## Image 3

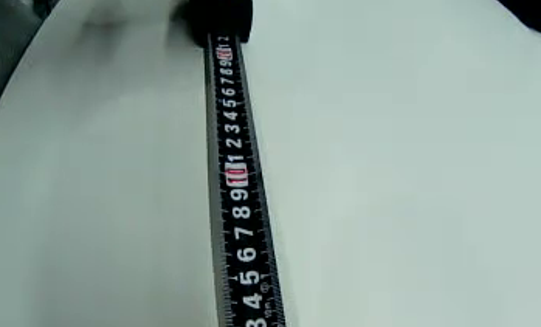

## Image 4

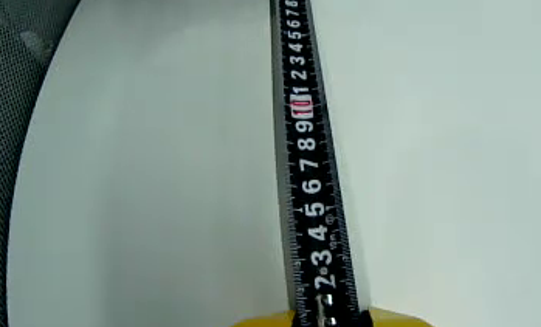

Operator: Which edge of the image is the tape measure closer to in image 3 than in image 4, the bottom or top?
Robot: Bottom.
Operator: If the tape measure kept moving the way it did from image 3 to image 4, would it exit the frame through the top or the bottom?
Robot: The top.
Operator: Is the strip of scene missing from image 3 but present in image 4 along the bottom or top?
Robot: Bottom.
